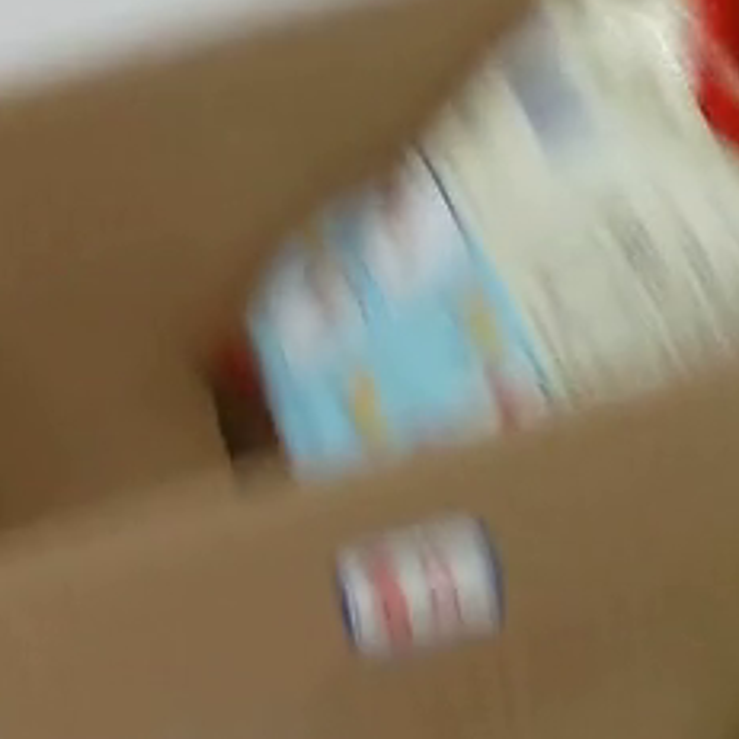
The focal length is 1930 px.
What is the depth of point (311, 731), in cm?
49.4
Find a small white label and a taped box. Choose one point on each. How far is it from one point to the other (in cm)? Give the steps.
Small white label: pixel (423, 580), depth ≈ 46.8 cm
Taped box: pixel (139, 676), depth ≈ 46.7 cm
Difference in the image plane ≈ 7.3 cm
Depth difference = 46.8 - 46.7 = 0.1 cm
Straight-line distance = √(difference in the image plane² + depth difference²) = √(7.3² + 0.1²) = 7.3 cm
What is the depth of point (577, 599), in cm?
48.4
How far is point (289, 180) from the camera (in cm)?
63.3
